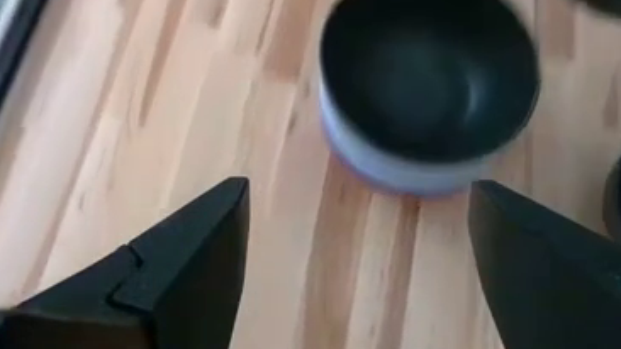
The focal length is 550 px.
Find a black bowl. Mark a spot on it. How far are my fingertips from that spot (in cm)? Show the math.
Where the fingertips would meet: pixel (370, 207), depth ≈ 11.0 cm
Black bowl: pixel (426, 46), depth ≈ 39.8 cm
Forward = object depth - fingertip depth = 39.8 - 11.0 = 28.8 cm
Right of the fingertips ≈ 6.7 cm
Down from the fingertips ≈ -6.6 cm
Distance = √(forward² + right² + down²) = √(28.8² + 6.7² + (-6.6)²) = 30.3 cm
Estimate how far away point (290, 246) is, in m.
0.482
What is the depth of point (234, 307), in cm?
9.7
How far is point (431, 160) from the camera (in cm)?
35.4
